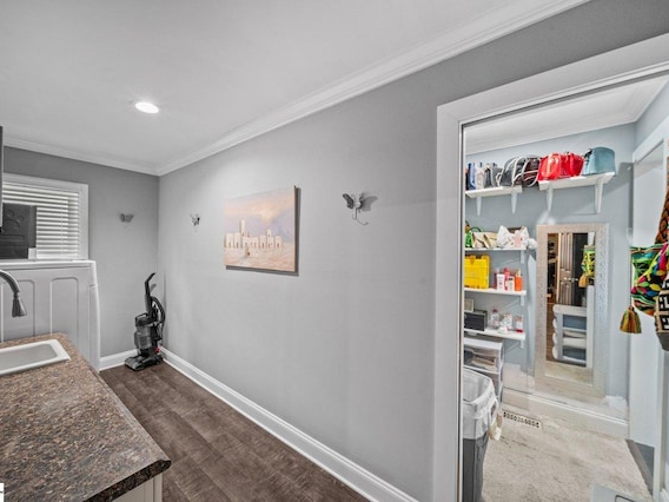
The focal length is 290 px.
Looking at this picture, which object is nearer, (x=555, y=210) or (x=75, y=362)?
(x=75, y=362)

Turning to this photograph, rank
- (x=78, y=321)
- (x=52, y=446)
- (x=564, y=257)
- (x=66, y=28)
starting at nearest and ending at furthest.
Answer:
(x=52, y=446) < (x=66, y=28) < (x=78, y=321) < (x=564, y=257)

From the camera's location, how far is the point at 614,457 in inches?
86.3

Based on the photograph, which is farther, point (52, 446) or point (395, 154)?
point (395, 154)

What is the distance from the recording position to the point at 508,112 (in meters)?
1.32

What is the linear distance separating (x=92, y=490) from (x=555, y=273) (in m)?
3.34

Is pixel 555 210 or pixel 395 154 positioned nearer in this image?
pixel 395 154

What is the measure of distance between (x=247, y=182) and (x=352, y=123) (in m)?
1.13

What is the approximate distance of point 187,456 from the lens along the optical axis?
6.47 ft

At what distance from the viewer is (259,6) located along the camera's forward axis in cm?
123

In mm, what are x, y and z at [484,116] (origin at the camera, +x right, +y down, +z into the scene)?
(678, -613, 1356)

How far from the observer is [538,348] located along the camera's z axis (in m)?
2.82

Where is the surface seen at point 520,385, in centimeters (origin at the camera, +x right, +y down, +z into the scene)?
(177, 130, 288)

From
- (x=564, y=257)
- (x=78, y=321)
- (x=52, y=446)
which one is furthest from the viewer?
(x=564, y=257)

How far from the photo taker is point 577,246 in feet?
8.59

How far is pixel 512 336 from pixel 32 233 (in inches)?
158

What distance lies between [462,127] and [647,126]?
5.79 feet

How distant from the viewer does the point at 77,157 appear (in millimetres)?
3049

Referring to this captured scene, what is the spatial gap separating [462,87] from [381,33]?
0.47 metres

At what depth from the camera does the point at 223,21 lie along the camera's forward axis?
131cm

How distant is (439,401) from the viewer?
145cm

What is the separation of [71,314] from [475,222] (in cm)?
360

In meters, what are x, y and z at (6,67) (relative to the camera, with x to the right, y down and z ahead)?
(-1.90, -1.06, 1.61)
